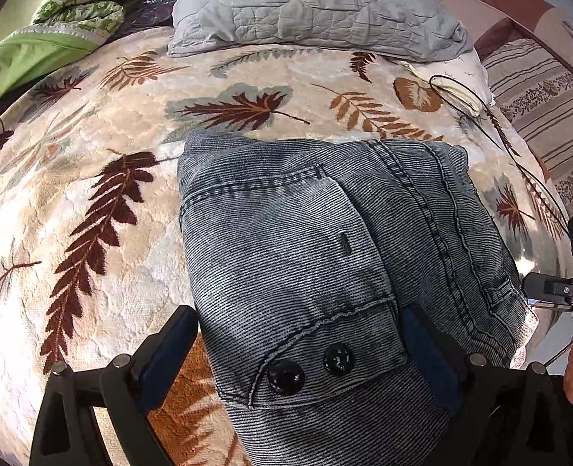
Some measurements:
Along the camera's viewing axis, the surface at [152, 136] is 205 mm out.
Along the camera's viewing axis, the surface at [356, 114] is 274 mm out.
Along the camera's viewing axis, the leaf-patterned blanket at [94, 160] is 179 mm out.
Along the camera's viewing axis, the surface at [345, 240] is 114 mm out.
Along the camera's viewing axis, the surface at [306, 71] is 324 mm out.
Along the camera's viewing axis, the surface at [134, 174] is 176 mm out.
